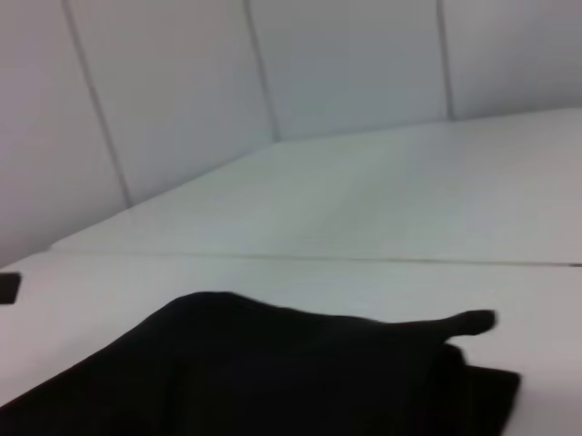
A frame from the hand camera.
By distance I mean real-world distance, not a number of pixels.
Input: The spot at pixel 165,296 and the spot at pixel 487,348: distance?
Output: Measured point to point, the spot at pixel 165,296 and the spot at pixel 487,348 are 30.5 cm apart.
Input: Does the spot at pixel 333,106 lie farther from the camera than the spot at pixel 165,296? Return a boolean.
Output: true
Input: From this vantage point, how far off is the spot at pixel 509,108?
Output: The camera is separated from the spot at pixel 509,108 by 94.0 cm.
Input: Find the distance between the spot at pixel 48,307 and the camera.
Output: The camera is separated from the spot at pixel 48,307 by 56.5 cm.
Input: I want the depth gap: how far behind the spot at pixel 122,302 is the spot at pixel 153,162?
Output: The additional distance from the camera to the spot at pixel 153,162, beyond the spot at pixel 122,302, is 47.5 cm.
Input: Find the distance between the spot at pixel 487,348 and the camera.
Output: The range from the camera to the spot at pixel 487,348 is 31.9 cm.
